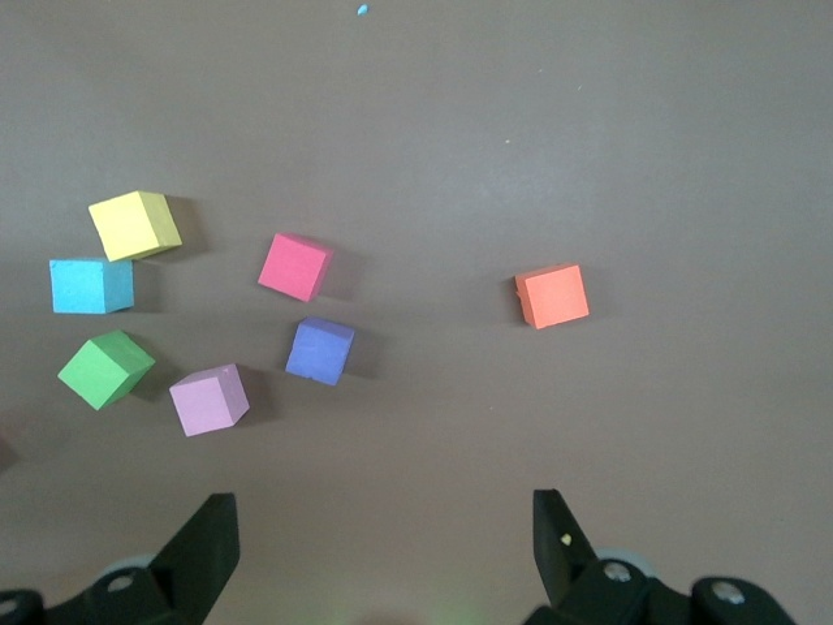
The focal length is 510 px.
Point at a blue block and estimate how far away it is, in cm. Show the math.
Pixel: (322, 341)
Edge pixels: (311, 378), (328, 322)
Apparent size = √((328 - 311)² + (378 - 322)²) = 59 px
True size ≈ 6.8 cm
Depth = focal length × true size / apparent size = 510 × 6.8 / 59 = 58.8 cm
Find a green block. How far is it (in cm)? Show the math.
Pixel: (108, 365)
Edge pixels: (82, 347), (130, 389)
Apparent size = √((130 - 82)² + (389 - 347)²) = 64 px
True size ≈ 7.1 cm
Depth = focal length × true size / apparent size = 510 × 7.1 / 64 = 56.6 cm
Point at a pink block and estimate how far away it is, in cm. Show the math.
Pixel: (296, 263)
Edge pixels: (267, 255), (323, 277)
Apparent size = √((323 - 267)² + (277 - 255)²) = 60 px
True size ≈ 6.5 cm
Depth = focal length × true size / apparent size = 510 × 6.5 / 60 = 55.2 cm
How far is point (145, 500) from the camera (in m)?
0.667
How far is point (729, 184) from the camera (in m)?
0.599
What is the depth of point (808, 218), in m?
0.605
